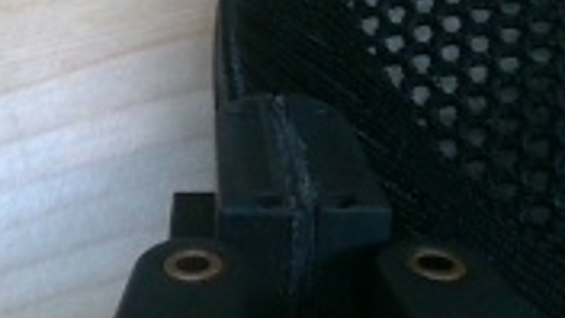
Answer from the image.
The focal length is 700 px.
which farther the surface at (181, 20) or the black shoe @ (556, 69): the surface at (181, 20)
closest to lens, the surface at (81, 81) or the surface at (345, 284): the surface at (345, 284)
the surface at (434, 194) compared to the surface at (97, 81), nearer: the surface at (434, 194)
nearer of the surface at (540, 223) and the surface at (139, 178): the surface at (540, 223)
